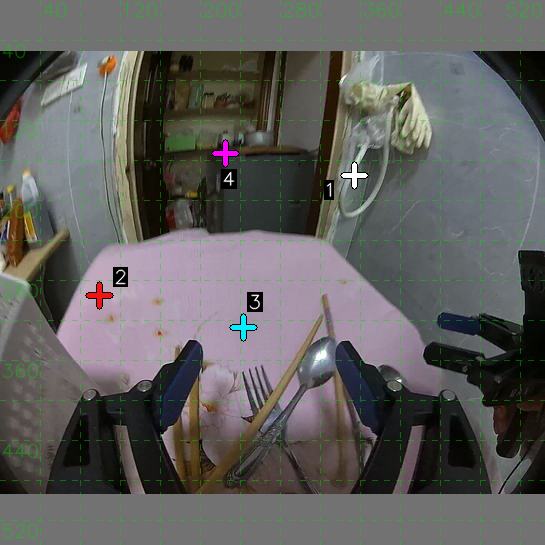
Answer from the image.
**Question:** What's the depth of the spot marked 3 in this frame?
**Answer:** Roughly 22.8 centimetres.

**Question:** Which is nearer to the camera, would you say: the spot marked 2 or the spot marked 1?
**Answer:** The spot marked 2.

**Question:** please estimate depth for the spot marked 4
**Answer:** Roughly 87.0 centimetres.

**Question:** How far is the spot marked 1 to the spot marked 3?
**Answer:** Roughly 70.2 centimetres.

